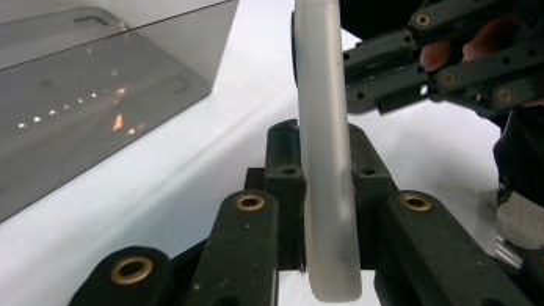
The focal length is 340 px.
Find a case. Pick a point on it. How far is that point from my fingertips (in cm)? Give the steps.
Where the fingertips would meet: pixel (309, 161), depth ≈ 11.4 cm
Case: pixel (323, 107), depth ≈ 8.4 cm
Forward = object depth − fingertip depth = 8.4 − 11.4 = -3.0 cm
Right of the fingertips ≈ 0.1 cm
Down from the fingertips ≈ -1.5 cm
Straight-line distance = √(forward² + right² + down²) = √((-3.0)² + 0.1² + (-1.5)²) = 3.4 cm
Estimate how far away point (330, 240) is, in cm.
7.7
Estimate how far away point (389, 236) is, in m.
0.069
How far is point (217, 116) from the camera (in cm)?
30.3
